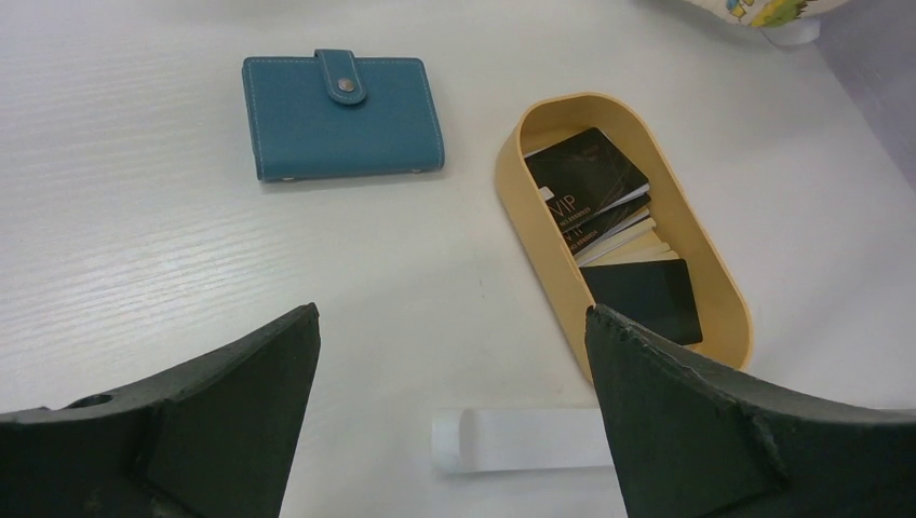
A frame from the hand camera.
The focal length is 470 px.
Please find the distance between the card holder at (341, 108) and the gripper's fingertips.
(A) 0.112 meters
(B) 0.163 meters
(B)
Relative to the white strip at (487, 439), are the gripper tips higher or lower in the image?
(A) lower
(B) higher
(B)
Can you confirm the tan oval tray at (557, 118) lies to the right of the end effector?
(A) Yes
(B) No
(A)
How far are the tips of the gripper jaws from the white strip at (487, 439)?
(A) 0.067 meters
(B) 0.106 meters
(B)
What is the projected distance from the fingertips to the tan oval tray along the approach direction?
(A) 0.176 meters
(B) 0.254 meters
(A)
